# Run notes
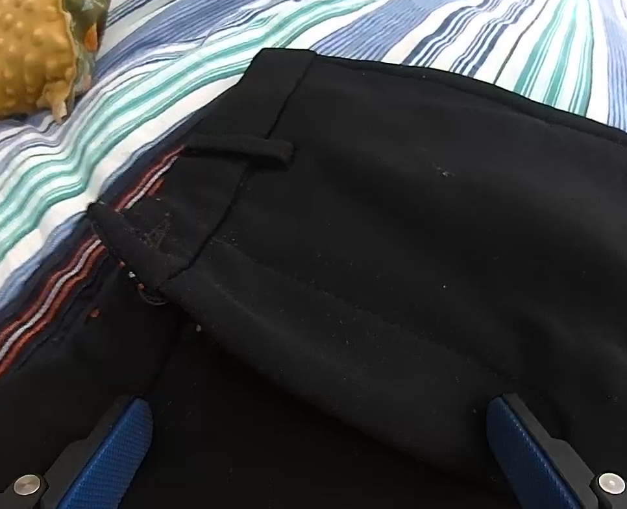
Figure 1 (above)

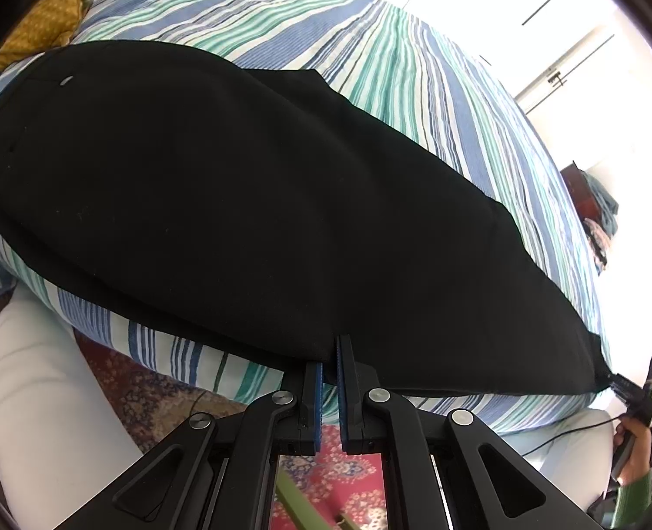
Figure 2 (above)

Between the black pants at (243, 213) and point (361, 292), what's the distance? around 6.9 centimetres
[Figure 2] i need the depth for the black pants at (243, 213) around 11.2 centimetres
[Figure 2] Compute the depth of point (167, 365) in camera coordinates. around 10.8 centimetres
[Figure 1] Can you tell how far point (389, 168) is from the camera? around 14.5 centimetres
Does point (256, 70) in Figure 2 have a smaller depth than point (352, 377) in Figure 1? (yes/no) no
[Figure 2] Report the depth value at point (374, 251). around 14.4 centimetres
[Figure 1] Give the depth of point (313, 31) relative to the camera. around 25.7 centimetres
